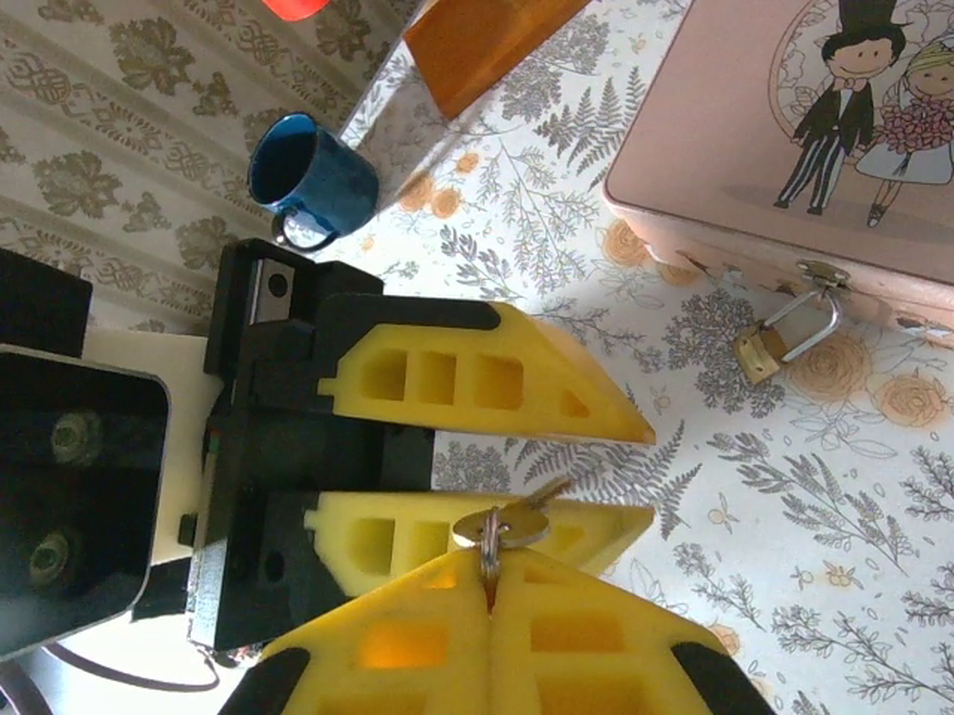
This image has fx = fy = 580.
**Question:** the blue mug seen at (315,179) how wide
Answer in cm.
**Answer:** From the image, the width of the blue mug seen at (315,179) is estimated at 9.2 cm.

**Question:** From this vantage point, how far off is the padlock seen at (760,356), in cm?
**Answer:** The padlock seen at (760,356) is at a depth of 32.0 cm.

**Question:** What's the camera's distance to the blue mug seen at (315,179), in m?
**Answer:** In camera coordinates, the blue mug seen at (315,179) has a depth of 0.487 m.

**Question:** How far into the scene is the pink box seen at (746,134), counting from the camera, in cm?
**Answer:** The pink box seen at (746,134) sits 28.9 cm from the camera.

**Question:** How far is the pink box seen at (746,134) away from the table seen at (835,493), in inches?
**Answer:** A straight line from the pink box seen at (746,134) to the table seen at (835,493) would be 7.5 in long.

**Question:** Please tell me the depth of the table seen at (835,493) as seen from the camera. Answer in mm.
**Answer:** The table seen at (835,493) is at a depth of 304 mm.

